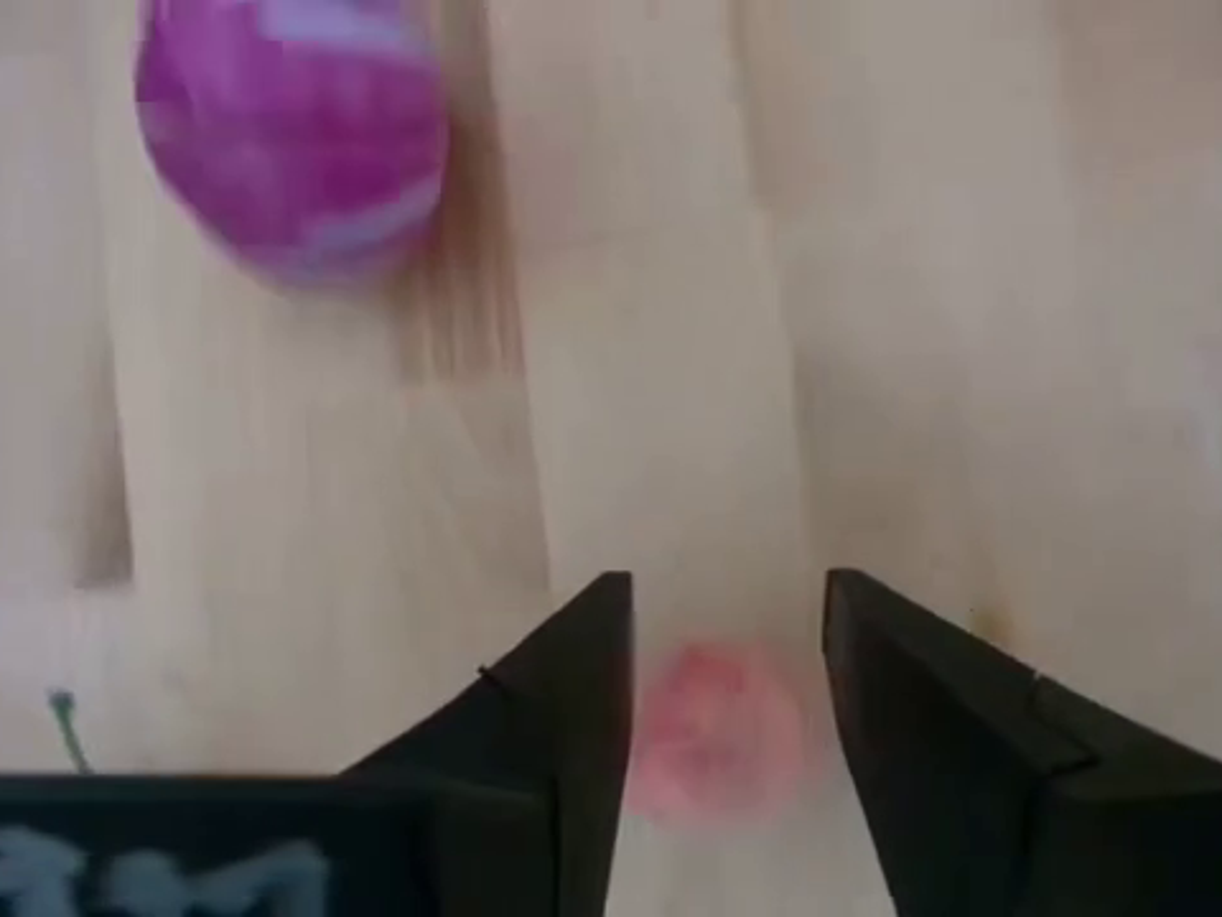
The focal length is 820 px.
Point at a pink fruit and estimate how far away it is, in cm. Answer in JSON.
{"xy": [291, 100], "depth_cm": 11.3}
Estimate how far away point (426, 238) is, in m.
0.156
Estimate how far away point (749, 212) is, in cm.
14.0
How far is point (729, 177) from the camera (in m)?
0.141
